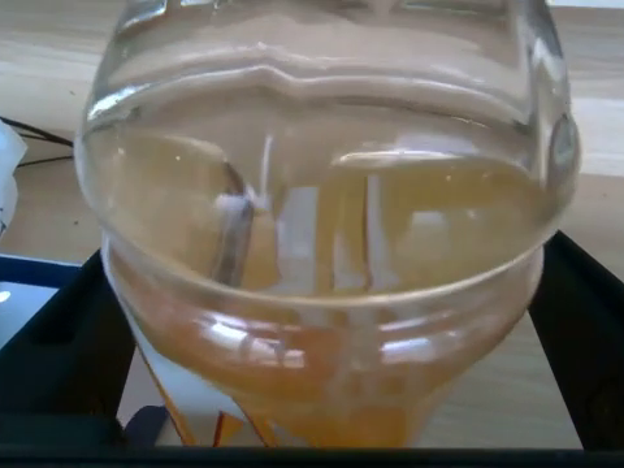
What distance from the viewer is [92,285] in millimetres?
88

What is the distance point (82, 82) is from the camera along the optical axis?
456 mm

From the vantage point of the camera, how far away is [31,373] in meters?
0.069

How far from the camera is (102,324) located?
82 millimetres

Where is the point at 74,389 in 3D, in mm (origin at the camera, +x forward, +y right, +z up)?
(72, -40, -26)

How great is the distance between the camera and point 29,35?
43.4 centimetres

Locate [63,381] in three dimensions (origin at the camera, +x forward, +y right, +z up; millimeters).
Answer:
(69, -41, -24)

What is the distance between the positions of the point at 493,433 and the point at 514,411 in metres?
0.019

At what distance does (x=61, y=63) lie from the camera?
44.6cm

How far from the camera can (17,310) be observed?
0.575ft

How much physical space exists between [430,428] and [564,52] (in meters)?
0.330

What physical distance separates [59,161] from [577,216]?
1.589 ft

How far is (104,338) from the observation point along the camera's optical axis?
0.083 metres

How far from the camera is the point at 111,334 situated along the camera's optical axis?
0.086 meters

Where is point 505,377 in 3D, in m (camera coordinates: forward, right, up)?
(0.234, 0.104, -0.078)

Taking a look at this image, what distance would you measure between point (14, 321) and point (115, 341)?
11.8cm
